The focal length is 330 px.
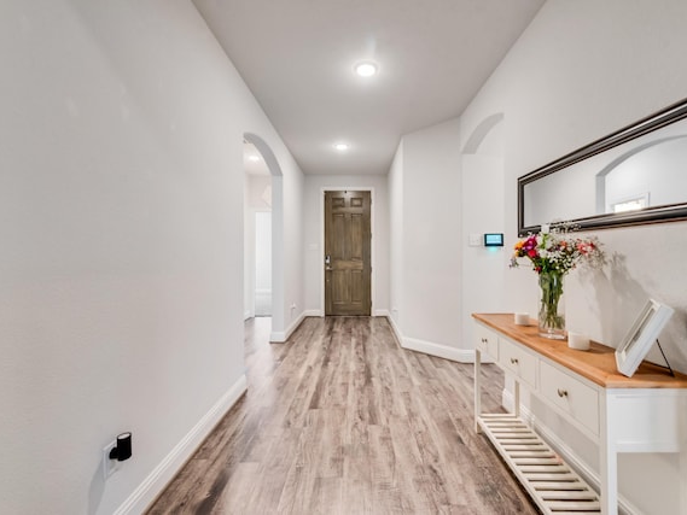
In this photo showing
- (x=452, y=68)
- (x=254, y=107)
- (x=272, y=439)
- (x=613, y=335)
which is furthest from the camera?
(x=254, y=107)

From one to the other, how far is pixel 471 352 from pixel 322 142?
10.4 feet

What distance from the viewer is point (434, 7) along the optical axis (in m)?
1.96

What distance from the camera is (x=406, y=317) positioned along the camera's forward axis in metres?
4.12

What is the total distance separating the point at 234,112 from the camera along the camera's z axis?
105 inches

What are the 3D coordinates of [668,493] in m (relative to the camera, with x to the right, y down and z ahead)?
(1.18, 0.86, 1.15)

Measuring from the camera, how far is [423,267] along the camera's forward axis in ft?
12.8

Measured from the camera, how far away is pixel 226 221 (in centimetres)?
253

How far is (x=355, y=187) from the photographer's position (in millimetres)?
6238

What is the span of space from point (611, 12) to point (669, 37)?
15.7 inches

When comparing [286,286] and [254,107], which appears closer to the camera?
[254,107]

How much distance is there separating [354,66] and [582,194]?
1.90 m

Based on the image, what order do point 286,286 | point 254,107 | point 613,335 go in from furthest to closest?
1. point 286,286
2. point 254,107
3. point 613,335

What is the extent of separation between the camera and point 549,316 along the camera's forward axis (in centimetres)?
159

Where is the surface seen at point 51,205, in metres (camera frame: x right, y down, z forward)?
(-0.90, -0.16, 1.08)

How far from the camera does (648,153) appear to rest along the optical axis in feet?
3.96

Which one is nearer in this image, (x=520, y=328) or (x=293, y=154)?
(x=520, y=328)

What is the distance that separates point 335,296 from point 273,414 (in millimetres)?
3888

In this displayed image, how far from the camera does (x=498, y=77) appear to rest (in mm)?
2563

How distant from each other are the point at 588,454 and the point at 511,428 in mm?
480

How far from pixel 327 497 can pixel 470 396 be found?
1563 millimetres

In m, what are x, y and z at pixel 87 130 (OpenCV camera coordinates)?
(-0.90, -0.45, 1.23)

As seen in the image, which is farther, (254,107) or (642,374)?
(254,107)
